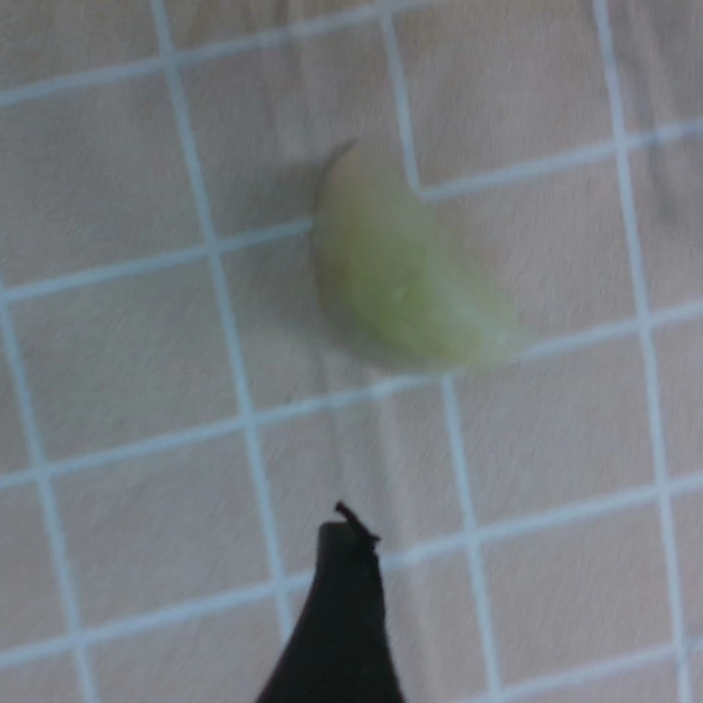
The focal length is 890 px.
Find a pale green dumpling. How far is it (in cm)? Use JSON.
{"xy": [419, 310], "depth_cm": 21.1}
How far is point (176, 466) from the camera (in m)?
0.207
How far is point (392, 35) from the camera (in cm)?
20.2
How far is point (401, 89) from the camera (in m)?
0.204
